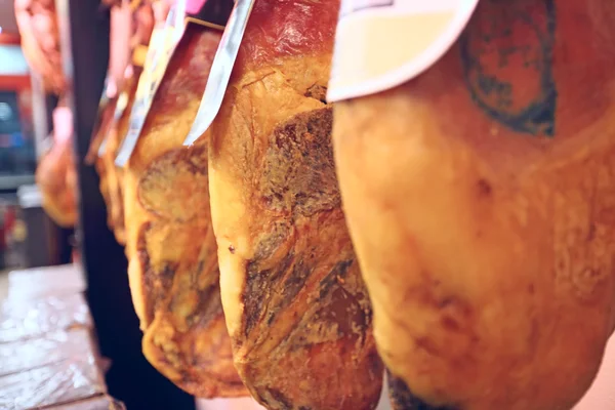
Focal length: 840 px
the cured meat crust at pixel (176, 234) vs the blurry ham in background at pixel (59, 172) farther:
blurry ham in background
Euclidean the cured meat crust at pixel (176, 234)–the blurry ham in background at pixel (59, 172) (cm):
128.3
